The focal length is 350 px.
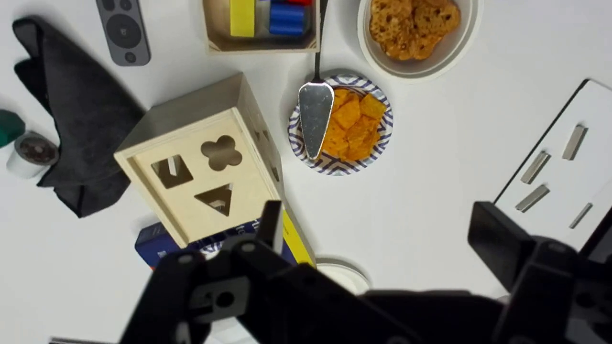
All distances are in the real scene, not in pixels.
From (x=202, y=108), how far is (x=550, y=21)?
0.48m

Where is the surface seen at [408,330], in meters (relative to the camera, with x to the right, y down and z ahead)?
(0.021, 0.033, 0.073)

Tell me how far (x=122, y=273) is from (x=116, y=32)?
41.4 cm

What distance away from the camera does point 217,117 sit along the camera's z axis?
14.36 inches

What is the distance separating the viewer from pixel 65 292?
2.084ft

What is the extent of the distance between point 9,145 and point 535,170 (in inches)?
32.05

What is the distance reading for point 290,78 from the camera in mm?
488

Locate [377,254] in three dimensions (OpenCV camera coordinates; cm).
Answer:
(13.2, 15.7, 67.3)

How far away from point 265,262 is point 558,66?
595 mm

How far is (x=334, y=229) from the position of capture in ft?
2.07

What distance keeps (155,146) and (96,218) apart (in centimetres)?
27.8

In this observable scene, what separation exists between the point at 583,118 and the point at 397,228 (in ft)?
1.15

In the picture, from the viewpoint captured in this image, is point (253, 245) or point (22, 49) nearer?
point (253, 245)

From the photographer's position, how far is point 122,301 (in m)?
0.66

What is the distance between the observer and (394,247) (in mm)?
668

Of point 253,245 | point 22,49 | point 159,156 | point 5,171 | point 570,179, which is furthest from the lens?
point 570,179

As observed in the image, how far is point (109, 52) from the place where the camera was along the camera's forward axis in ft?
1.44

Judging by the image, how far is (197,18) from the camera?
0.44m

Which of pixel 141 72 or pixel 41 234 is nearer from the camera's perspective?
pixel 141 72

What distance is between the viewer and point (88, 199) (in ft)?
1.68

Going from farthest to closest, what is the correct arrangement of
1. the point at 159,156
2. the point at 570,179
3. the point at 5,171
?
the point at 570,179
the point at 5,171
the point at 159,156

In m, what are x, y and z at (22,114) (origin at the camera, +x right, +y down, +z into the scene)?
(-0.382, -0.078, 0.470)

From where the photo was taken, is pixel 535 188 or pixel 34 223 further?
pixel 535 188
